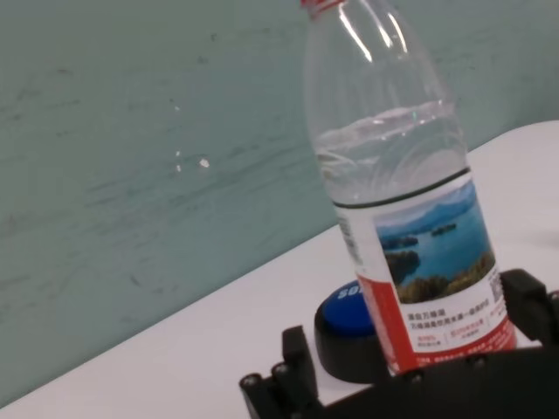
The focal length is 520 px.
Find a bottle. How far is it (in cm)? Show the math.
Pixel: (385, 133)
Opposite edges: (330, 197), (465, 156)
Apparent span = sqrt((465 - 330)^2 + (197 - 156)^2) = 141 px
Physical span: about 5.8 cm
Distance = focal length * physical span / apparent span = 520 * 5.8 / 141 = 21.4 cm
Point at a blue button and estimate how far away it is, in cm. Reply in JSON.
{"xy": [344, 309], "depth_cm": 32.3}
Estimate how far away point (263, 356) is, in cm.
38.2
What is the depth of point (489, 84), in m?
0.71
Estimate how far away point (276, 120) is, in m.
0.55
